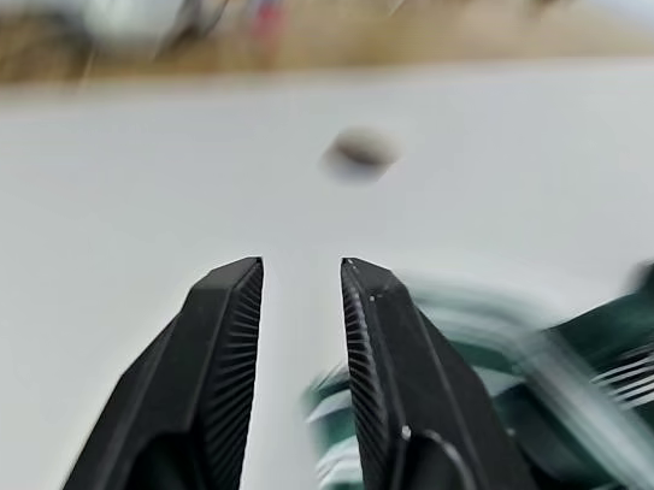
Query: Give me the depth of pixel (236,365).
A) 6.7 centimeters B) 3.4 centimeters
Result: A
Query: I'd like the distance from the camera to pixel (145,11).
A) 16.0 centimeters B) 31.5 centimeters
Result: B
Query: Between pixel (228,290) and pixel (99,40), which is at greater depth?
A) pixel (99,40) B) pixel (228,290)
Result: A
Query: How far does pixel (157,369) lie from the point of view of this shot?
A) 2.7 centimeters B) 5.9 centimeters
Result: B
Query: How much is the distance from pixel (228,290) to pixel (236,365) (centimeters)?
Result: 1.5 centimeters
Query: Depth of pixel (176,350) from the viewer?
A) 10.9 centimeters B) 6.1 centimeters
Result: B
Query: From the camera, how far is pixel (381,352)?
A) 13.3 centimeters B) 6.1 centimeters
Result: B
